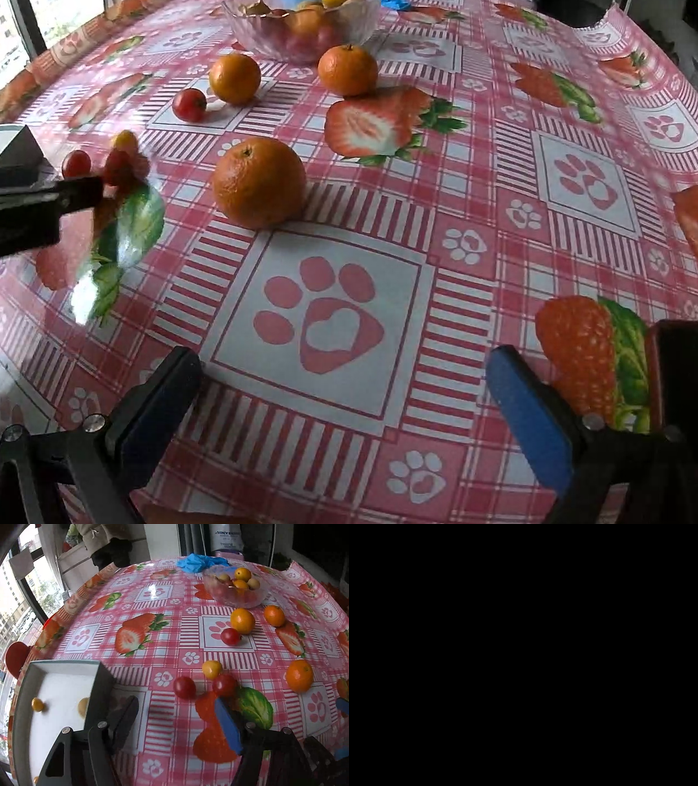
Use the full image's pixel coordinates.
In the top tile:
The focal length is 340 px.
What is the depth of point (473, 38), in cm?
27.7
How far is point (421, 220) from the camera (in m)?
0.148
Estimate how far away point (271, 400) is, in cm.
10.7
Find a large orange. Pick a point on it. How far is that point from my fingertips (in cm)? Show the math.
Where the fingertips would meet: pixel (344, 347), depth ~ 12.9 cm
Large orange: pixel (259, 184), depth ~ 12.4 cm
Ahead = object depth - fingertip depth = 12.4 - 12.9 = -0.5 cm
Right of the fingertips ~ -3.2 cm
Down from the fingertips ~ -6.3 cm
Distance = sqrt(ahead**2 + right**2 + down**2) = sqrt((-0.5)**2 + (-3.2)**2 + (-6.3)**2) = 7.1 cm
